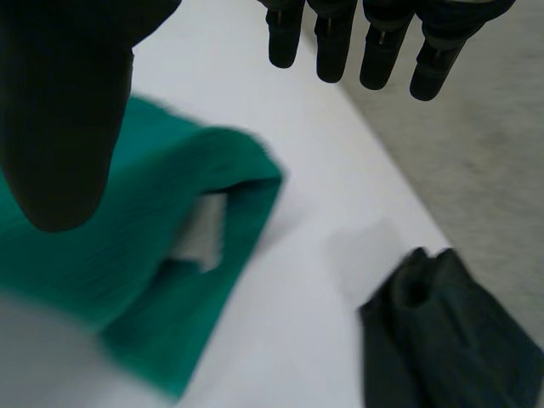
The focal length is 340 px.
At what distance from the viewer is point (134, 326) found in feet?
0.650

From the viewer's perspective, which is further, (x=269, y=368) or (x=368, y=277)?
(x=368, y=277)

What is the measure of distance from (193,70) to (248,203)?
163 millimetres

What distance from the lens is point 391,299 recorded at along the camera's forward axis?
1.079ft

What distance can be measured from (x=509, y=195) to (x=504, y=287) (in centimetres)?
17.9

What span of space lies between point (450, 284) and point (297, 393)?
0.207 m

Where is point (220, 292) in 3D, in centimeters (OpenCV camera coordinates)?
(-3.5, 6.7, 24.5)

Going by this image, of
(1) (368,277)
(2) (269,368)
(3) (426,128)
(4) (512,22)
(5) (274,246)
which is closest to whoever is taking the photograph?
(2) (269,368)

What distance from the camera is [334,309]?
321 mm

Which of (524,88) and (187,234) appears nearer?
(187,234)

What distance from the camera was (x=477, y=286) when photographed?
0.408m

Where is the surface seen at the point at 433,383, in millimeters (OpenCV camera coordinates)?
(138, 153, 278)

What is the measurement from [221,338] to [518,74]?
588 millimetres

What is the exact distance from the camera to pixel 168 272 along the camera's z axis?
0.755ft

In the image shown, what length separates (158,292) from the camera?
21.8 centimetres

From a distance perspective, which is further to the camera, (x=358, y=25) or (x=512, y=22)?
(x=358, y=25)

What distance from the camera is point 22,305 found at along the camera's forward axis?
0.169 m

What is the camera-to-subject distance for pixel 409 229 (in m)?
0.538

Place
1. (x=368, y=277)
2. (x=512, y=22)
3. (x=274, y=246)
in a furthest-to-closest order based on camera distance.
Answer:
(x=512, y=22) → (x=368, y=277) → (x=274, y=246)

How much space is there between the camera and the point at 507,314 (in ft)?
1.304

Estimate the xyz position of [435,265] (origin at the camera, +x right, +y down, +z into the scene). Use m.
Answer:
(0.186, 0.072, 0.372)

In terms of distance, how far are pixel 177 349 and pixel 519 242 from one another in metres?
0.624

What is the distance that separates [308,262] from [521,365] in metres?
0.284
